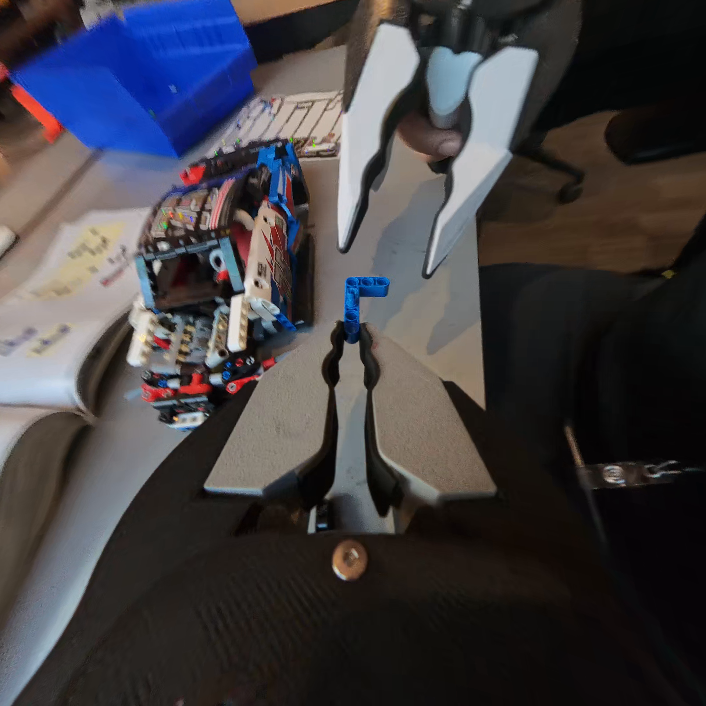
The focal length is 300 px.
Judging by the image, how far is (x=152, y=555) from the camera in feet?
0.18

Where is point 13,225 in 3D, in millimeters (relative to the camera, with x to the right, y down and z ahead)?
(-501, -188, 437)

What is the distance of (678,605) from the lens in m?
0.14

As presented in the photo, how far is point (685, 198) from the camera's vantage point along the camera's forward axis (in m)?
1.00

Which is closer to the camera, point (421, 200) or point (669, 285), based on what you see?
point (669, 285)

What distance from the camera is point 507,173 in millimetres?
1233

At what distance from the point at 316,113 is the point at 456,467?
1.581ft

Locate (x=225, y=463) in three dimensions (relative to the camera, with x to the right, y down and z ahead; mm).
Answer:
(-30, 26, 70)

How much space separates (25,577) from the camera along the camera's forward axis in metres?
0.19

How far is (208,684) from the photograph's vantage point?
3.8 cm

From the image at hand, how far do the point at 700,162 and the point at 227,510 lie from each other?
175.5cm

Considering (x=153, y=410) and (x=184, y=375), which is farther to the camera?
(x=153, y=410)

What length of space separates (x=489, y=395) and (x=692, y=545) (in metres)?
0.14

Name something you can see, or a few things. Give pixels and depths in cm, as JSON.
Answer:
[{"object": "blue L-shaped beam", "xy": [352, 298], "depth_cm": 14.8}, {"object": "partly built lego car", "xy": [225, 279], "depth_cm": 20.0}]

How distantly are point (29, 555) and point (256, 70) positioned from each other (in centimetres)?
70.8

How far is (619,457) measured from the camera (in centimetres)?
18.1

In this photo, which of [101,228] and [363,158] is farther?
[101,228]

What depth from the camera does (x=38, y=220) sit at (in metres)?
0.43
